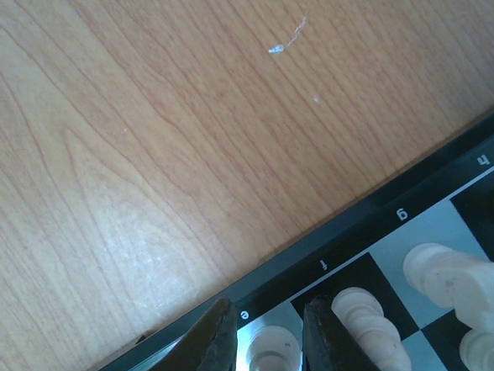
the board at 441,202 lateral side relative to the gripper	right
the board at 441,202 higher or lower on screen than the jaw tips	higher
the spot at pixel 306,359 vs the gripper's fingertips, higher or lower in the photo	lower
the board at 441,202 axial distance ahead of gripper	2.8 cm
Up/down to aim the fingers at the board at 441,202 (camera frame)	up
